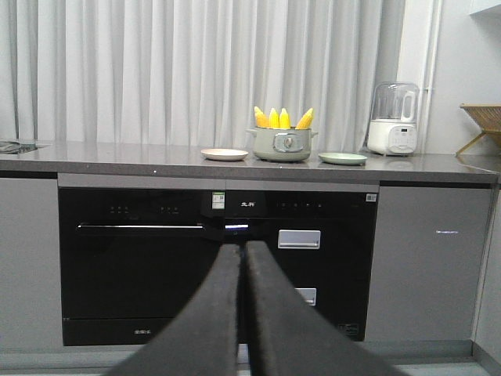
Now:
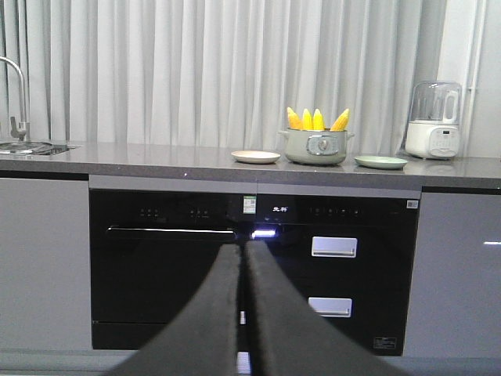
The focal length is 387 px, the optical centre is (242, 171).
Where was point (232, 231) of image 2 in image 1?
[202, 226]
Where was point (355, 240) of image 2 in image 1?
[318, 232]
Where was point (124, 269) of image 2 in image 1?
[95, 266]
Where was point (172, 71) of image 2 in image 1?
[142, 70]
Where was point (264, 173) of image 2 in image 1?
[233, 170]
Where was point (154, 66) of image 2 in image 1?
[124, 66]
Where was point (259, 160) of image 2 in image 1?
[228, 158]
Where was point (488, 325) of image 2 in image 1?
[442, 310]
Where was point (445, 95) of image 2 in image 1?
[403, 95]
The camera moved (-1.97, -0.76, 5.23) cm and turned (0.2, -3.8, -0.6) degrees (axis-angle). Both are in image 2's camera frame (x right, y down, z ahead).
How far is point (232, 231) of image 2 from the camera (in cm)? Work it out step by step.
In image 1: (202, 226)
Lens distortion: small
Without the rotation = (202, 226) rotated by (-0.2, 3.8, 0.6) degrees = (227, 227)
Parallax in x = 227 - 232 = -5 px, too small to triangulate
Depth by eye ≈ 139.3 cm
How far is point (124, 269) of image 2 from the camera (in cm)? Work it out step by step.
In image 1: (95, 266)
Lens distortion: small
Without the rotation = (95, 266) rotated by (-0.2, 3.8, 0.6) degrees = (123, 264)
Parallax in y = 264 - 269 = -5 px, too small to triangulate
Depth by eye ≈ 139.2 cm
